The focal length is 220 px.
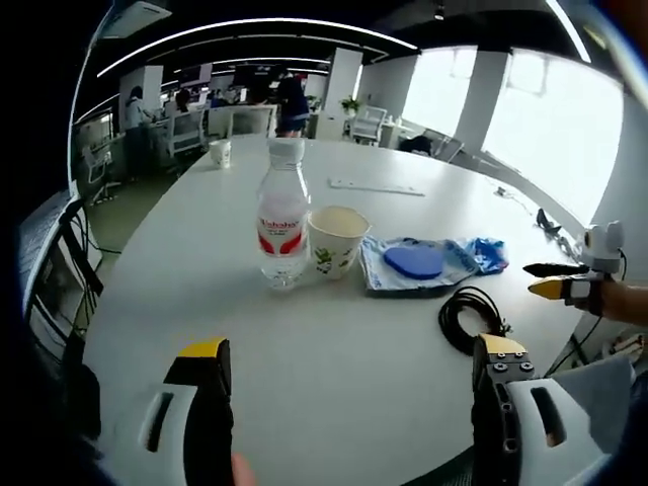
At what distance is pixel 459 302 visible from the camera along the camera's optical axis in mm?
280

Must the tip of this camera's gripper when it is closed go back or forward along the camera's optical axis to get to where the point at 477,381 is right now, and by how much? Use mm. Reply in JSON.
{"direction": "back", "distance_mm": 53}

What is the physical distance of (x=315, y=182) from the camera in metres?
0.53

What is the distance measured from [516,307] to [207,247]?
55.7 centimetres

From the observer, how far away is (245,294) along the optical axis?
9.57 inches

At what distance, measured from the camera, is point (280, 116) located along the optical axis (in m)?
2.07

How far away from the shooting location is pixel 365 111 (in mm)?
2720

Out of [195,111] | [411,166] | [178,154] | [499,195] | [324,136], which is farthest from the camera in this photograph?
[324,136]

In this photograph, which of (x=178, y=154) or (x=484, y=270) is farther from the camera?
(x=178, y=154)

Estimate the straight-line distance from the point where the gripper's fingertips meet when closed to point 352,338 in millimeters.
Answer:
112

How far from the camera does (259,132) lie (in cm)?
163.6

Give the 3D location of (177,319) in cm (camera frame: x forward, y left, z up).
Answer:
(18.9, 19.8, -8.3)

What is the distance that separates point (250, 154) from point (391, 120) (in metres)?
3.24

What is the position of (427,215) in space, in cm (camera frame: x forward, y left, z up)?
(50.4, -21.0, 8.7)

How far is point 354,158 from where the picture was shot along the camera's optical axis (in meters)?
0.78

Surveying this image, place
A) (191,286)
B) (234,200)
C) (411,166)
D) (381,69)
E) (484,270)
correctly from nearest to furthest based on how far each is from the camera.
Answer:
(191,286) < (484,270) < (234,200) < (411,166) < (381,69)

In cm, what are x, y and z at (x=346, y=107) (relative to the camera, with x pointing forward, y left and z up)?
(298.6, -4.8, 234.7)

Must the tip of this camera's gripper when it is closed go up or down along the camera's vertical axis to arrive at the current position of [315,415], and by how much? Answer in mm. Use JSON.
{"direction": "down", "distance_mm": 100}

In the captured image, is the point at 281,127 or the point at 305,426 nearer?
the point at 305,426

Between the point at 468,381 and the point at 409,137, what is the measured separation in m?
3.42

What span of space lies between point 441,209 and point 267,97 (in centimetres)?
200.6

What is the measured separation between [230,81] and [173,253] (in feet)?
11.52

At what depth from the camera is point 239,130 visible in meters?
1.54

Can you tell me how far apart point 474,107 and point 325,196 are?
3.05 m

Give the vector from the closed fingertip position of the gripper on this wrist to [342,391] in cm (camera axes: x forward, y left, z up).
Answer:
(5.1, -0.1, -8.6)

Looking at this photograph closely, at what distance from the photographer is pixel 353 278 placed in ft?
0.98

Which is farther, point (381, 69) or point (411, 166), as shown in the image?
point (381, 69)
